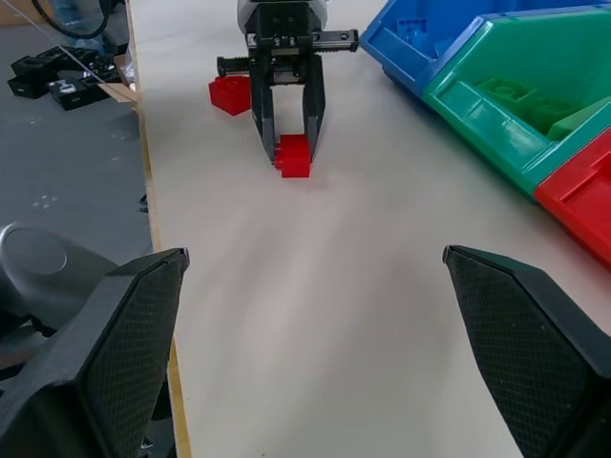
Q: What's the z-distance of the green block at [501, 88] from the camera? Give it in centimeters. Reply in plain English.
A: In camera coordinates, the green block at [501, 88] has a depth of 27.1 cm.
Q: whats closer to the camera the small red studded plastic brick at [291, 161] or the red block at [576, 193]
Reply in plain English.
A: Comparing how far the small red studded plastic brick at [291, 161] and the red block at [576, 193] are from the camera, the nearer is the red block.
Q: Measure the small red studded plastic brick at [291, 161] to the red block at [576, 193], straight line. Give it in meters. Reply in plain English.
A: Measured point to point, the small red studded plastic brick at [291, 161] and the red block at [576, 193] are 0.163 m apart.
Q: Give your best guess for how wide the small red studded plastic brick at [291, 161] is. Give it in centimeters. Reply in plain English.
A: For the small red studded plastic brick at [291, 161], the width is 2.3 cm.
